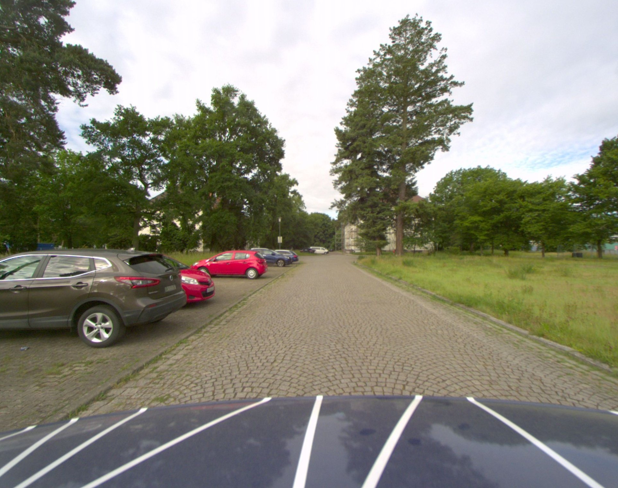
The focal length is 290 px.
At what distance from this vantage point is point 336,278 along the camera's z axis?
15640 millimetres

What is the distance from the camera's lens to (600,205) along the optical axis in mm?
25283

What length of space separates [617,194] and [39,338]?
39.7 meters

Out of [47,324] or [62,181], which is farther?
[62,181]

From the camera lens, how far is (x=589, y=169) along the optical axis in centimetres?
2577

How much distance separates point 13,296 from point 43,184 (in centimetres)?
5658

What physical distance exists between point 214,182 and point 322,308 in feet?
132

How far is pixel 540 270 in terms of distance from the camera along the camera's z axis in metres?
17.7

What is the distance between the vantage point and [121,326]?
4.73 m

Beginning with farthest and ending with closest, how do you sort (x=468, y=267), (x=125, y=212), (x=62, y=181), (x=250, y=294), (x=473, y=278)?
(x=62, y=181) → (x=125, y=212) → (x=468, y=267) → (x=473, y=278) → (x=250, y=294)

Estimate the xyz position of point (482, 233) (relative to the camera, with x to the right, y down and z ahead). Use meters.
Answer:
(23.62, -1.34, 38.93)

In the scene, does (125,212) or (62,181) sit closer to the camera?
(125,212)

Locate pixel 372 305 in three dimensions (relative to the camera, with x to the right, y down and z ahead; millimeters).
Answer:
(1851, 1764, 8284)

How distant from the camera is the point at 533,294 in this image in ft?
28.0

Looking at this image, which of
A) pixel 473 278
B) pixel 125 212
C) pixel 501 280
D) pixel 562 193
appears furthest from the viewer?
pixel 125 212

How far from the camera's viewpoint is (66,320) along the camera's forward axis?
4.72 metres

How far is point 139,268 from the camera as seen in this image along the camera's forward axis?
5.41 metres

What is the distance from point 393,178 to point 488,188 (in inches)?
688

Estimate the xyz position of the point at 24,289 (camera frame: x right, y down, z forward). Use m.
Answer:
(-4.47, 0.72, 4.79)

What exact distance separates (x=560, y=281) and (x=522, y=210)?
2628 cm

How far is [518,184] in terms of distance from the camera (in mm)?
37863

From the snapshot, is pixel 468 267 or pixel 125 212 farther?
pixel 125 212

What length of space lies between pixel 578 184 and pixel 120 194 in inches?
1887
